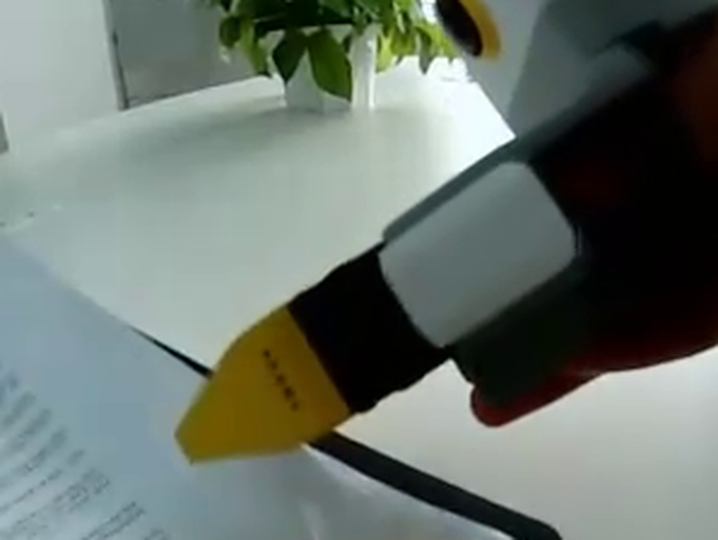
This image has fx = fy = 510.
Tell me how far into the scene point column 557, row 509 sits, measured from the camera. Looks like 0.131 m.
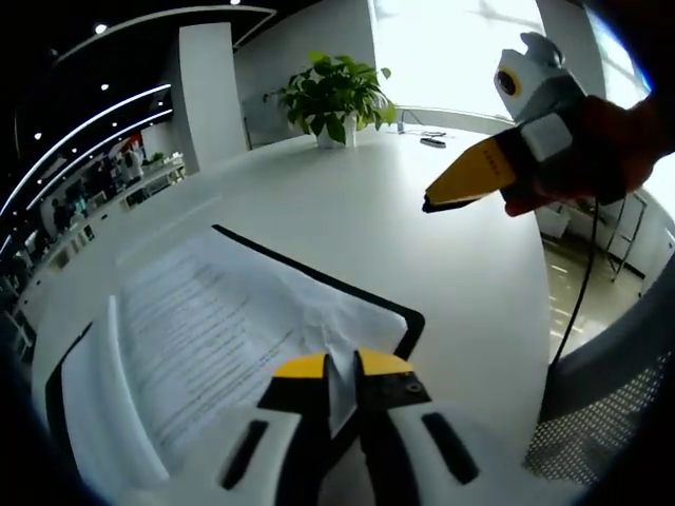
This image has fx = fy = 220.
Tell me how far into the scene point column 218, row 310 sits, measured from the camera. Looks like 0.154 m.
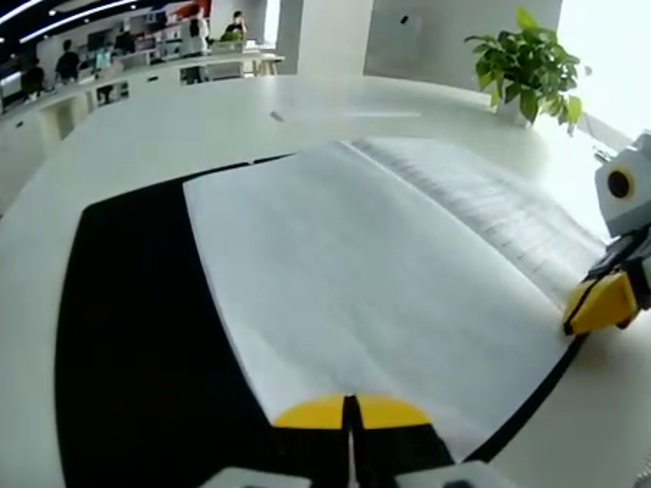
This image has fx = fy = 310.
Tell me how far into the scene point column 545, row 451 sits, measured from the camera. Looks like 0.090 m.
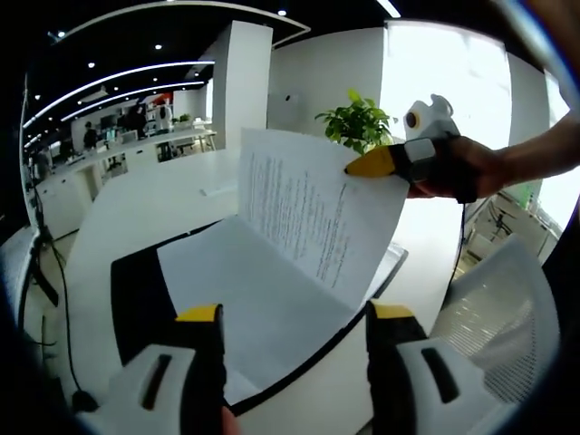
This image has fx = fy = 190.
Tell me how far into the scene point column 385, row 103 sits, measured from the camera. Looks like 2.001 m.
